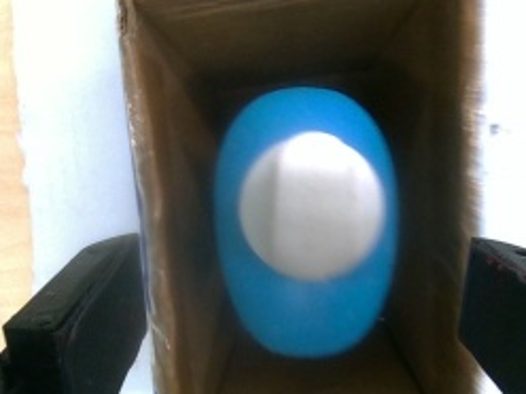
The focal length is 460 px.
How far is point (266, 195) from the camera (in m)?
0.098
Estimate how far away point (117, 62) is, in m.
0.303
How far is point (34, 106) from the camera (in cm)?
31.6
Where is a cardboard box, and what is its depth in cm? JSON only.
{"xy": [228, 37], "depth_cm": 17.3}
